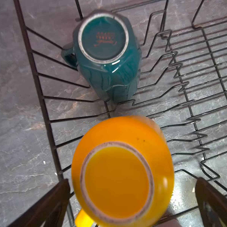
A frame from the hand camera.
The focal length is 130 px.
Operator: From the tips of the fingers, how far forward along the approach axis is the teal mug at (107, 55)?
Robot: ~6.5 cm
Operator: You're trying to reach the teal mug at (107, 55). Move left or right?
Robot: Left
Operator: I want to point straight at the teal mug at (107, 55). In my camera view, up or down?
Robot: Up
